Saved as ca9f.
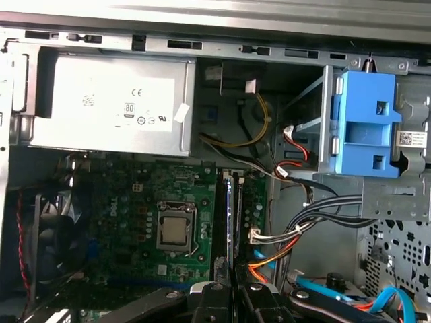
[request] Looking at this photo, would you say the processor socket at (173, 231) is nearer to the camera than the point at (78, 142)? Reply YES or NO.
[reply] NO
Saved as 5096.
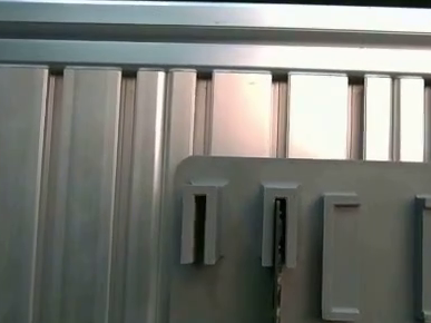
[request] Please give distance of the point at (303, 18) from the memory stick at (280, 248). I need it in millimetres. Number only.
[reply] 118
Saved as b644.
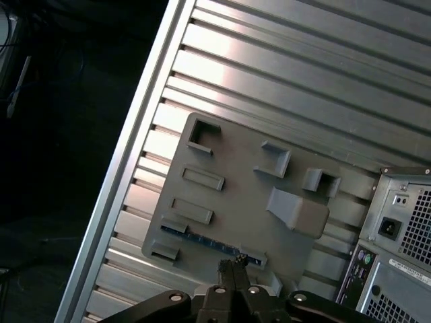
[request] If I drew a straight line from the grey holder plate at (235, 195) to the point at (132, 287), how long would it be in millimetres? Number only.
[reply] 192
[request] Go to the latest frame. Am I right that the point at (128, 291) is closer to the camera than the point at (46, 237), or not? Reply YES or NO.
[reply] YES
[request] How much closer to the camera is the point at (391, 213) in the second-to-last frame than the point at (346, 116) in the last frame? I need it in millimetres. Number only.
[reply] 155
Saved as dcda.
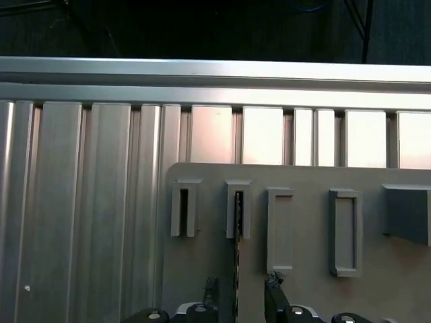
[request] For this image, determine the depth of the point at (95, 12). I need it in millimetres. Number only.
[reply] 1027
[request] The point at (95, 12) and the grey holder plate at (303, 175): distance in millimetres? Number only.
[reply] 1153
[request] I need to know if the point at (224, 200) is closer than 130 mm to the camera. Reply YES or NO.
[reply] NO
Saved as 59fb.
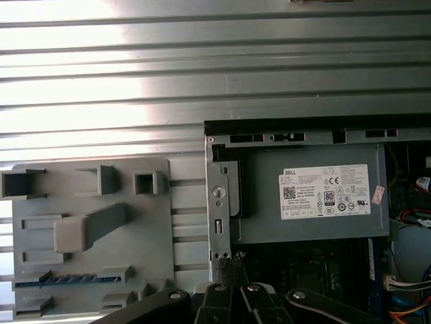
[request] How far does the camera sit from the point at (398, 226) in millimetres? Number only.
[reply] 375
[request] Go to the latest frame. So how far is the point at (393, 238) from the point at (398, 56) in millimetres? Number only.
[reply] 266
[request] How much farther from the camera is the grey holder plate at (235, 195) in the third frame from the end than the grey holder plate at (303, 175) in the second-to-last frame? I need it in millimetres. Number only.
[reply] 165
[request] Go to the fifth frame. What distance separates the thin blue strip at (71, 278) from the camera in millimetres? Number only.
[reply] 354
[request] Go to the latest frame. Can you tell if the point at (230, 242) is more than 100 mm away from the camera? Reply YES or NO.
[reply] YES
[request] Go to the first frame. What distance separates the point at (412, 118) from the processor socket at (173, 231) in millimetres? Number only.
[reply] 284
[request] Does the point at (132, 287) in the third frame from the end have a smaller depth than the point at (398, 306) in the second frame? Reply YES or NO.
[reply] NO
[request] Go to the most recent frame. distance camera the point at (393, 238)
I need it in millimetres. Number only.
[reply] 376
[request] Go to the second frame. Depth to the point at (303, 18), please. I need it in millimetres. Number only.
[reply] 224
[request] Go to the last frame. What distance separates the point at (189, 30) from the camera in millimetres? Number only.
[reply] 387
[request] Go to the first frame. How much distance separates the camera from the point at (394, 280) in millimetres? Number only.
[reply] 311
